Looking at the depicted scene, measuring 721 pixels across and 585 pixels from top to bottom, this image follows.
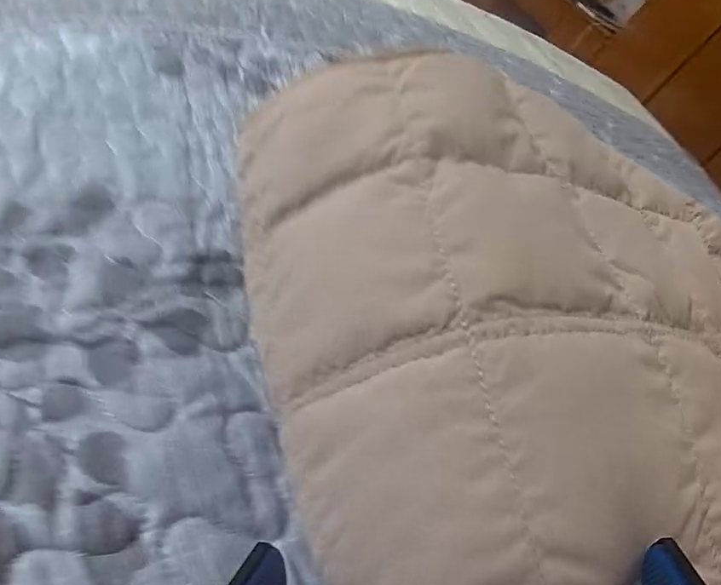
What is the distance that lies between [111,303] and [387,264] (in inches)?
3.90

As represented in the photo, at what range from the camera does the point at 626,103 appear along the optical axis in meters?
0.775

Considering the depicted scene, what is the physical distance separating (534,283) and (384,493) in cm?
6.4

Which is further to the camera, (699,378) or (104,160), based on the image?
(104,160)

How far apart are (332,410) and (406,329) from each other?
26mm

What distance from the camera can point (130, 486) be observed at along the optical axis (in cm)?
13.1

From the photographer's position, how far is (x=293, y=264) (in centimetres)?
14.4

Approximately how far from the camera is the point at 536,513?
97 millimetres

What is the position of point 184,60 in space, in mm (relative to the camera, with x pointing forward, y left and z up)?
(279, 109, 141)

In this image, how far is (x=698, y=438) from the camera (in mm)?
121

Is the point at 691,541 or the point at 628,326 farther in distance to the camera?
the point at 628,326

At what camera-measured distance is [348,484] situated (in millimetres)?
115

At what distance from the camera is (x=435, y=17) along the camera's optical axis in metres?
0.547

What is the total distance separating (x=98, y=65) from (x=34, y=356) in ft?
0.606

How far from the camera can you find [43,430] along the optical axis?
0.426ft

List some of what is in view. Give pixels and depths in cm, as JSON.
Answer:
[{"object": "pale beige quilted padded jacket", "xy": [507, 379], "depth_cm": 11.3}]

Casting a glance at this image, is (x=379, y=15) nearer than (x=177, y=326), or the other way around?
(x=177, y=326)

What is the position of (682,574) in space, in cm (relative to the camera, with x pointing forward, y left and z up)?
(8.0, -6.5, -5.6)
